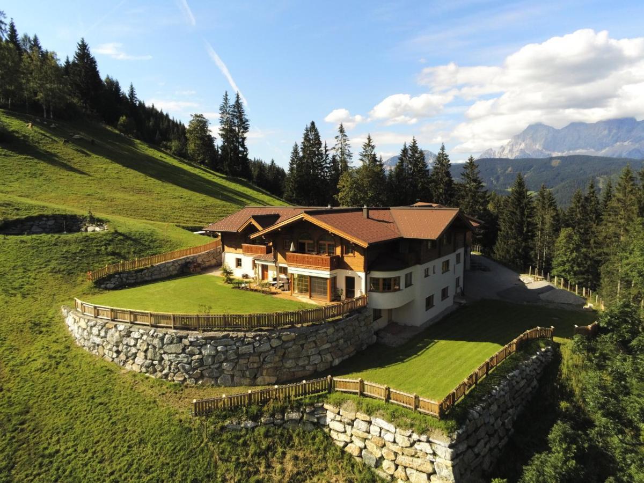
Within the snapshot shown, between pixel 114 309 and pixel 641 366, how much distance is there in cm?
3099

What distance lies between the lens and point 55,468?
53.2 ft

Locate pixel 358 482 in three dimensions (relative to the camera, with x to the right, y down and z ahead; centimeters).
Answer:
(178, 1166, 1708)

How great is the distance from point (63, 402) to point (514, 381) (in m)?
25.5

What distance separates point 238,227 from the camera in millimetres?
34469

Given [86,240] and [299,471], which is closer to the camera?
[299,471]

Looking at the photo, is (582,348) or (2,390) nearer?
(2,390)

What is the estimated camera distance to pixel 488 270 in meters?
49.5

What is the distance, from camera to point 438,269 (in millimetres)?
31094

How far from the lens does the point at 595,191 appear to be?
62938 millimetres

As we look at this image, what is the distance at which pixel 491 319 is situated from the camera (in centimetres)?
3042

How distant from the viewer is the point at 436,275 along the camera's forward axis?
30.6 meters

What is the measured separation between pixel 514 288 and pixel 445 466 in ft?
99.7

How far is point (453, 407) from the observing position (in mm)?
17297

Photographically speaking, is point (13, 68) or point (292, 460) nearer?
point (292, 460)

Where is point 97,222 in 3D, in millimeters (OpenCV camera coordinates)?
(-24331, -2011, 38281)

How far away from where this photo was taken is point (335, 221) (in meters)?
26.7

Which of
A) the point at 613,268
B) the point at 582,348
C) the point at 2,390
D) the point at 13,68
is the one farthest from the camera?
the point at 13,68

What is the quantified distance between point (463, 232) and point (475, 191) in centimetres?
3356

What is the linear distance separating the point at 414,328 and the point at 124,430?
20.1 m

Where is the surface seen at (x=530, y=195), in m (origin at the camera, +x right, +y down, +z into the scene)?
(35.43, -7.80, 59.91)

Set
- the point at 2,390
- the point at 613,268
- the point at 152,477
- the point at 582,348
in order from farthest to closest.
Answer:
1. the point at 613,268
2. the point at 582,348
3. the point at 2,390
4. the point at 152,477

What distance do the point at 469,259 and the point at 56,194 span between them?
56766mm
